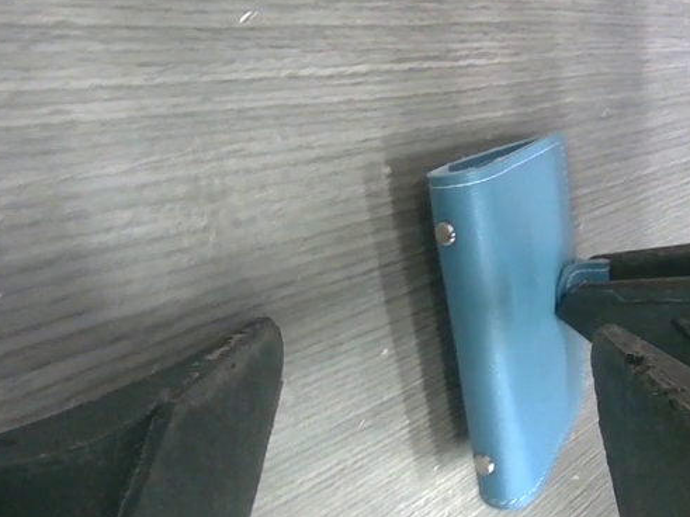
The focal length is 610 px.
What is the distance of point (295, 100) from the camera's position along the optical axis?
0.505 feet

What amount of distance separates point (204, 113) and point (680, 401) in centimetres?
11.3

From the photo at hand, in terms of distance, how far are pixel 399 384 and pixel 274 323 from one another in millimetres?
54

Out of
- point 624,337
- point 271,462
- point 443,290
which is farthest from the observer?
point 443,290

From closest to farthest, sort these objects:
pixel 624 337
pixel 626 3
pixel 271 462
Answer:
pixel 624 337
pixel 271 462
pixel 626 3

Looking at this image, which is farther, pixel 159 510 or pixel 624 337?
pixel 624 337

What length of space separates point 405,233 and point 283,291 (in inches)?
1.67

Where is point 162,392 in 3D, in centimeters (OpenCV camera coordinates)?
(-2.9, 2.2, 10.3)

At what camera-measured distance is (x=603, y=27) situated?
8.94 inches

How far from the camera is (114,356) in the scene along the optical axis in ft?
0.447

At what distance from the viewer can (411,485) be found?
0.192m

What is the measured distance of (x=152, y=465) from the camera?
0.291 feet

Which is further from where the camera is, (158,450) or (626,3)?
(626,3)

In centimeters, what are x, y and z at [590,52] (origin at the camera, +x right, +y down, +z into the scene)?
(9.5, -8.0, 22.4)

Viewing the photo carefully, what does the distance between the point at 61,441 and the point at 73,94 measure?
73mm

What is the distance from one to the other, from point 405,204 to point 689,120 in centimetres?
19.0

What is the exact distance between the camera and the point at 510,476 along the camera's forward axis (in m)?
0.178

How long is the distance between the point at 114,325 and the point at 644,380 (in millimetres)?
107

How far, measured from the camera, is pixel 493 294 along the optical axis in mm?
167

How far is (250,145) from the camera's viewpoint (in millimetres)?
148

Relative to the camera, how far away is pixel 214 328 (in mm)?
148

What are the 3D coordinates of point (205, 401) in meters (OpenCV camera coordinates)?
(-0.023, 0.024, 0.106)

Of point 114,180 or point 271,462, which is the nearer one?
point 114,180
